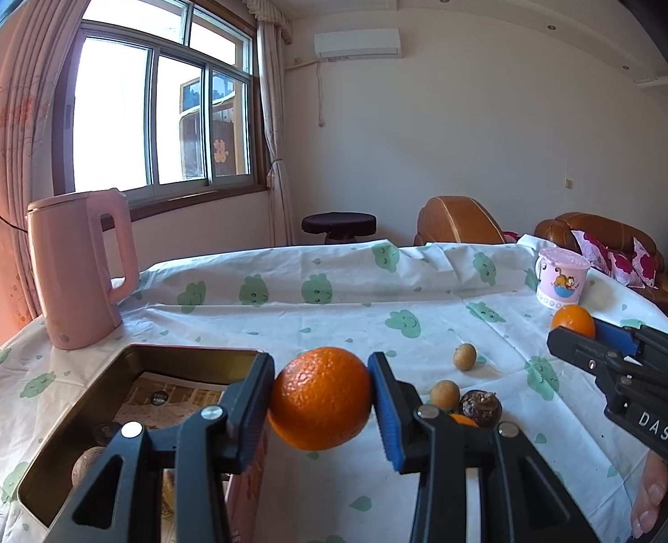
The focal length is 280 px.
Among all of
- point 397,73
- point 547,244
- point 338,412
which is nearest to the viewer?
point 338,412

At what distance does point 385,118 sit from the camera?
7.192 feet

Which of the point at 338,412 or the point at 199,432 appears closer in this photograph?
the point at 199,432

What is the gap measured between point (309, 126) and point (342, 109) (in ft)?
1.146

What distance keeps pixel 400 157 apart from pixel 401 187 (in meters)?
0.272

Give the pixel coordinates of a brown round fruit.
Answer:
[87, 462]

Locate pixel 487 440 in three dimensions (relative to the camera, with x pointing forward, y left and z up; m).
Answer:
(0.063, -0.048, -0.050)

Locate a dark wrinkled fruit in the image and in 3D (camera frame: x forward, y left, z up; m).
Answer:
(480, 408), at (0.171, -0.114, -0.102)

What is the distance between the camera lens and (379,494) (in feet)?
0.426

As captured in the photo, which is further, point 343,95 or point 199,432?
point 343,95

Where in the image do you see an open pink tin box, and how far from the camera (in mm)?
[148, 354], 212 mm

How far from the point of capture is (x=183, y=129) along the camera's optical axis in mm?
1393

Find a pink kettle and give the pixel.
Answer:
(80,270)

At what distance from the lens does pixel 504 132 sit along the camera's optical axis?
1.974 metres

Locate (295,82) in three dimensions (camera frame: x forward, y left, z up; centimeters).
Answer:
(220.0, 34.2, 183.8)

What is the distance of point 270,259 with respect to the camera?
0.419 meters

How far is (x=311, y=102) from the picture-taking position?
88.61 inches

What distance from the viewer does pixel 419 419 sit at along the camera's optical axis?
2.82 inches

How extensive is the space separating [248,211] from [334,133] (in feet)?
3.545

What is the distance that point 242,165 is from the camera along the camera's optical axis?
210.7 centimetres

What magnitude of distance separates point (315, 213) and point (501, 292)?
2.288 metres

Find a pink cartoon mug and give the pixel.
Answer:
(561,277)
